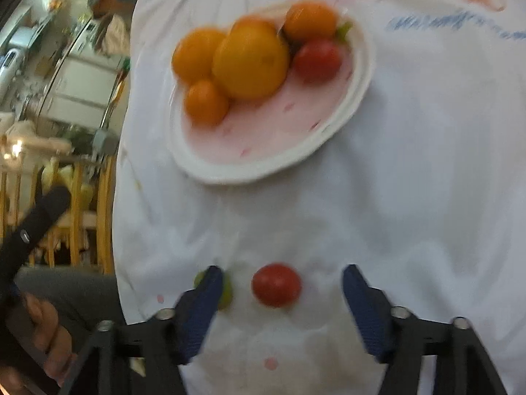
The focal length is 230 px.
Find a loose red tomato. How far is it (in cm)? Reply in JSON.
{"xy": [276, 285], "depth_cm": 13.6}
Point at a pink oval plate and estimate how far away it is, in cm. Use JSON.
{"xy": [359, 89], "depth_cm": 11.8}
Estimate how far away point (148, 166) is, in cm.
21.3
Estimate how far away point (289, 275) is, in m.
0.139
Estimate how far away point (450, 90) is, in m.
0.103
